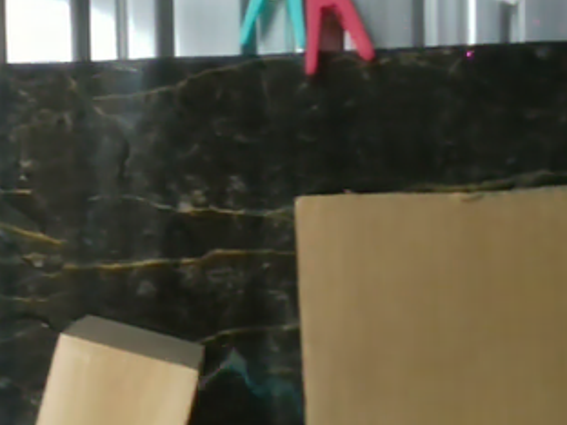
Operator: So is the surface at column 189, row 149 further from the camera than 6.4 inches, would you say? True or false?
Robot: True
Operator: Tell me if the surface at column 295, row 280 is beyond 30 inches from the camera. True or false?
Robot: False
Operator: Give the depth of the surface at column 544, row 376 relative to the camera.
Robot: Around 15.2 inches
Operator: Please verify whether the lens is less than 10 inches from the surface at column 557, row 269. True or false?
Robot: False
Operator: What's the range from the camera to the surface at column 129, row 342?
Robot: Around 13.6 inches
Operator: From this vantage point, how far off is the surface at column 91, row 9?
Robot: Around 15.1 inches
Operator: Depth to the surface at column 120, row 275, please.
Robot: Around 15.1 inches
